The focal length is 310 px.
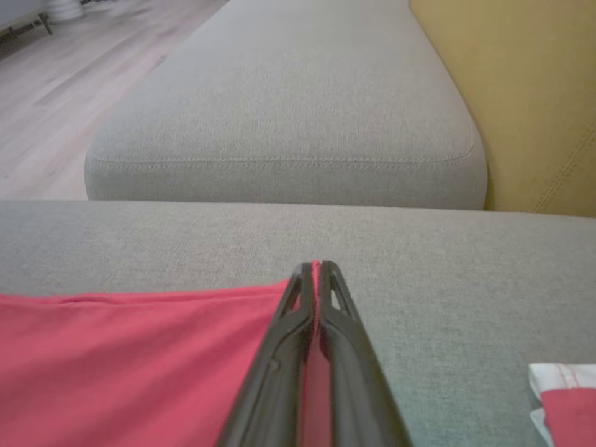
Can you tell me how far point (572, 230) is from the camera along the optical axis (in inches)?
9.09

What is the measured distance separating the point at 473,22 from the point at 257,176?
0.43 metres

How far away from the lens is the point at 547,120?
30.9 centimetres

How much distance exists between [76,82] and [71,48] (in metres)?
0.68

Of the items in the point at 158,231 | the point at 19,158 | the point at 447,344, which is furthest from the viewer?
the point at 19,158

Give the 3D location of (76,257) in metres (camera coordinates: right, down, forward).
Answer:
(-0.159, 0.025, 0.224)

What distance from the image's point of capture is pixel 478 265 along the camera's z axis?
198mm

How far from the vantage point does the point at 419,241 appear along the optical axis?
221 millimetres

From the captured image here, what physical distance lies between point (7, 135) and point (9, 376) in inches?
59.93

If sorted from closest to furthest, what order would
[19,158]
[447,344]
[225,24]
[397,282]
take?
[447,344], [397,282], [225,24], [19,158]

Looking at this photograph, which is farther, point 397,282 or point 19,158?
point 19,158

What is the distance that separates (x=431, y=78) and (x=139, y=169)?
1.417 ft

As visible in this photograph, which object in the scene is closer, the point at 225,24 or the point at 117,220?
the point at 117,220

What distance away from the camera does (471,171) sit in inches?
14.40

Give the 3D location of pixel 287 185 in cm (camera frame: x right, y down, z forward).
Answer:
(-1.2, -4.5, 37.3)

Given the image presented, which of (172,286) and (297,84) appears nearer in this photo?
(172,286)

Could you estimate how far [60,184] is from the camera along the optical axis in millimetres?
963

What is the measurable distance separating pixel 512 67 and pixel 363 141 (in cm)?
20.4

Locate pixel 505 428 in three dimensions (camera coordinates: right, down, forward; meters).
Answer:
(0.093, 0.092, 0.124)

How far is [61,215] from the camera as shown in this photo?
27.4cm

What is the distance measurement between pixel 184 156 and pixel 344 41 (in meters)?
0.36

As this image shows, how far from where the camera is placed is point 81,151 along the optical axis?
3.572 feet

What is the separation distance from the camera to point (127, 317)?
0.555ft
